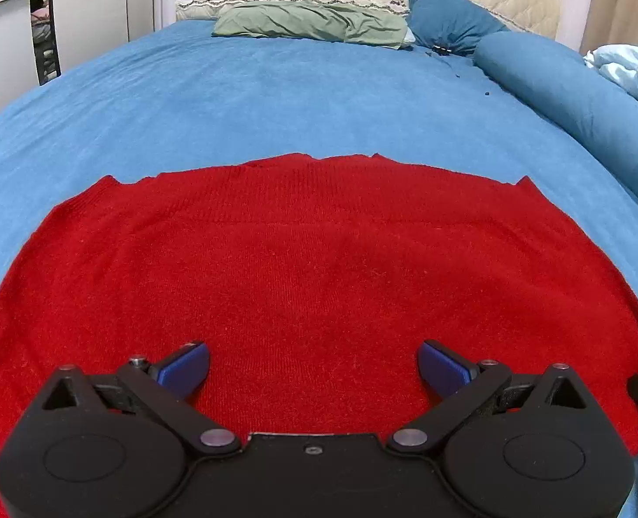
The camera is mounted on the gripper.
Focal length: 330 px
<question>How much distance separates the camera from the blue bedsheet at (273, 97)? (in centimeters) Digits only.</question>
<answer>39.5</answer>
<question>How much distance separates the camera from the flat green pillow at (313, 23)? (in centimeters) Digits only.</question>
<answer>86.4</answer>
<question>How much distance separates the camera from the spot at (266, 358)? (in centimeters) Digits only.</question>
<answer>13.9</answer>
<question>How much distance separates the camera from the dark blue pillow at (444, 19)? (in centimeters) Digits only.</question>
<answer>96.0</answer>
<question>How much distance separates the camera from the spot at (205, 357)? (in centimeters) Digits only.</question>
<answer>12.9</answer>
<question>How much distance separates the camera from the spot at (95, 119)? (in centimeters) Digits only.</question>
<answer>33.0</answer>
